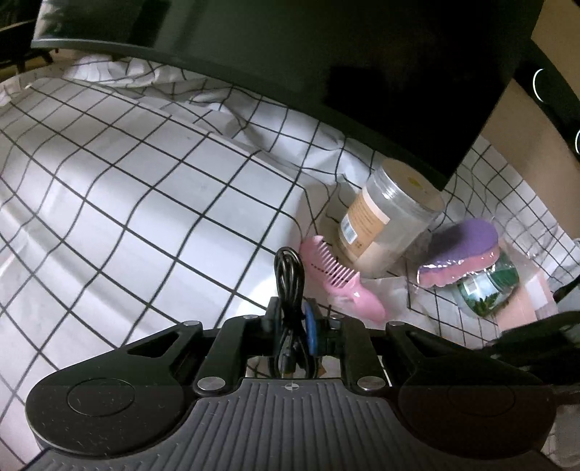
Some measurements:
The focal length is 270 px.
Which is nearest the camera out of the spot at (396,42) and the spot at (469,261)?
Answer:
the spot at (396,42)
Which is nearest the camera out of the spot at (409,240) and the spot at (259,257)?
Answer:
the spot at (259,257)
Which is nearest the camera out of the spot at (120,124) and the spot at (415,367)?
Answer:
the spot at (415,367)
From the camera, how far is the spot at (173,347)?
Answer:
72 mm
